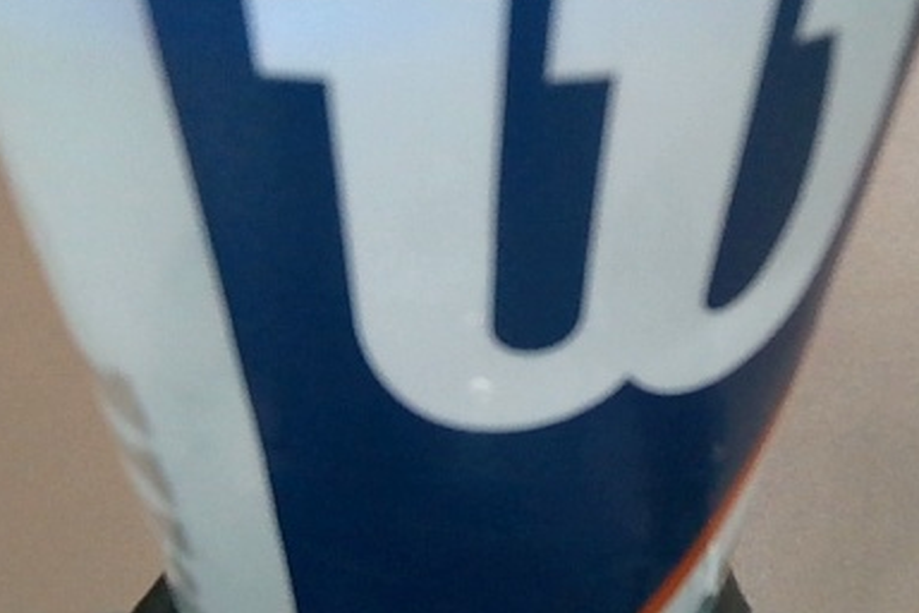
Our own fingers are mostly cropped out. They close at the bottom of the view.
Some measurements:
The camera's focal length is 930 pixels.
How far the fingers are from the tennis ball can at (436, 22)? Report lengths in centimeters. 13.2
